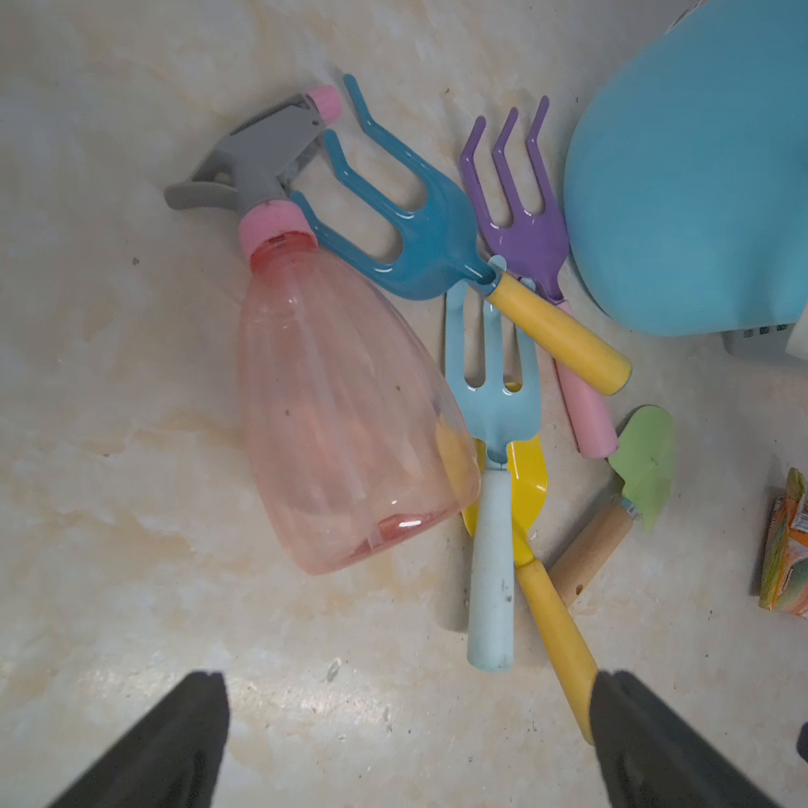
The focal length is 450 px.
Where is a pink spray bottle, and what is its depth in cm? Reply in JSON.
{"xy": [360, 447], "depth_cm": 15.1}
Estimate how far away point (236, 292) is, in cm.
20.4
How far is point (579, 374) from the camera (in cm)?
26.5
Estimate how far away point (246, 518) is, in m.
0.208
